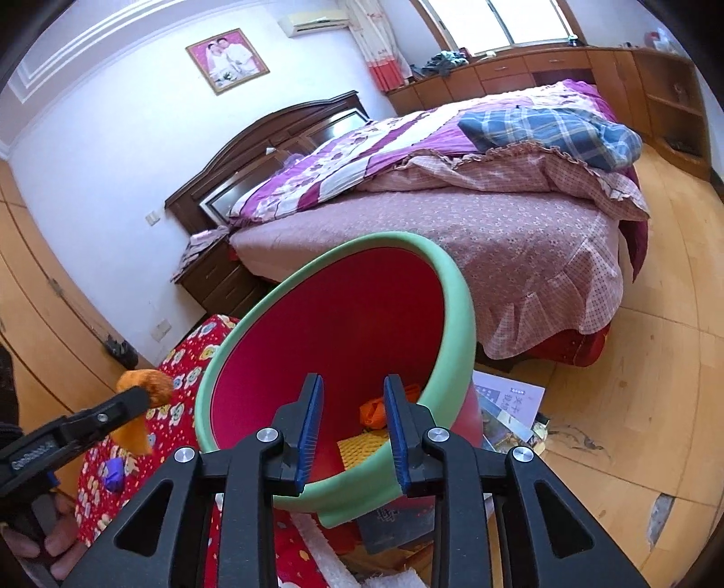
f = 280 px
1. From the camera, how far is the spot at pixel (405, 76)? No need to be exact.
In camera coordinates, the spot at pixel (405, 76) has a depth of 2.3 meters.
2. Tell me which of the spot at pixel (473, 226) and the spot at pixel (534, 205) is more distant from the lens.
For the spot at pixel (473, 226) versus the spot at pixel (534, 205), the deeper object is the spot at pixel (473, 226).
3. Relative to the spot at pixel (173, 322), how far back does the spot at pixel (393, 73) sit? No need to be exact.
The depth of the spot at pixel (393, 73) minus the depth of the spot at pixel (173, 322) comes out to 0.5 meters.
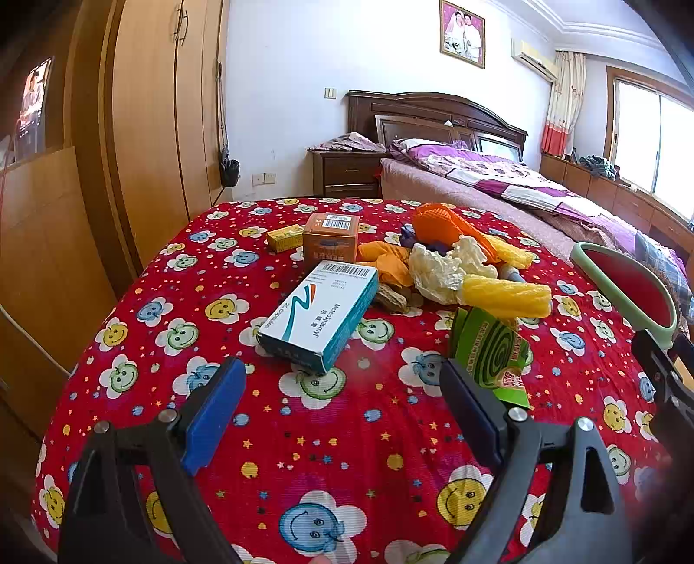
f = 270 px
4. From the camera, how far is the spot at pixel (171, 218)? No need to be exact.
In camera coordinates, the spot at pixel (171, 218) has a depth of 0.6 meters.
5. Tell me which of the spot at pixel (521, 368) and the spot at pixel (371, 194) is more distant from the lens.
For the spot at pixel (521, 368) versus the spot at pixel (371, 194), the deeper object is the spot at pixel (371, 194).
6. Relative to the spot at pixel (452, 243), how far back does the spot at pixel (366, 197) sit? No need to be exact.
The depth of the spot at pixel (366, 197) minus the depth of the spot at pixel (452, 243) comes out to 1.5 meters.
